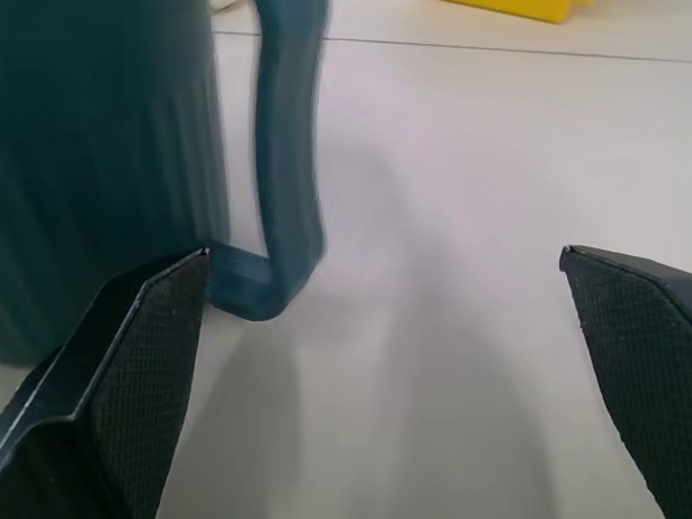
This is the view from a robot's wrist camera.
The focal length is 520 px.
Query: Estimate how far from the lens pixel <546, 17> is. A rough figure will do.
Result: 0.30 meters
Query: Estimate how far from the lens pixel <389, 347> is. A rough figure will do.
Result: 0.12 meters
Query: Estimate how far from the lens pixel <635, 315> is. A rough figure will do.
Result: 0.08 meters
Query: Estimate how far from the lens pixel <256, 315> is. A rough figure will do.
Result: 0.11 meters
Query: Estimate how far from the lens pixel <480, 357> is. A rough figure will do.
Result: 0.12 meters
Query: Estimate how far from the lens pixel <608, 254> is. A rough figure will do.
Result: 0.09 meters
